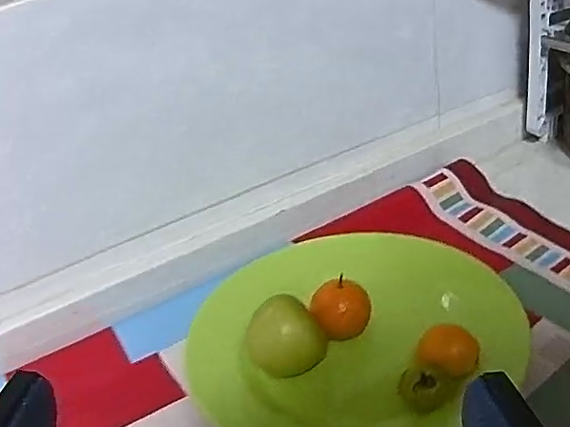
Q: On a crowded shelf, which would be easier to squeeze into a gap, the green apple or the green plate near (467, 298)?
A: The green apple.
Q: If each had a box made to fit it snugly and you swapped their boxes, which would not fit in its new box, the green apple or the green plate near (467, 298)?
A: The green plate.
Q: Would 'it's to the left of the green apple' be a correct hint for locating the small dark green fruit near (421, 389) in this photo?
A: No.
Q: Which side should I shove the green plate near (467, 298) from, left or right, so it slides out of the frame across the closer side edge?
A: Left.
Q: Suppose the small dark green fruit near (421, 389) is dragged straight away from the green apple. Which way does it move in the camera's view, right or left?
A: Right.
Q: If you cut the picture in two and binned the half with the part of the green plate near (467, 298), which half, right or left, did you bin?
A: Right.
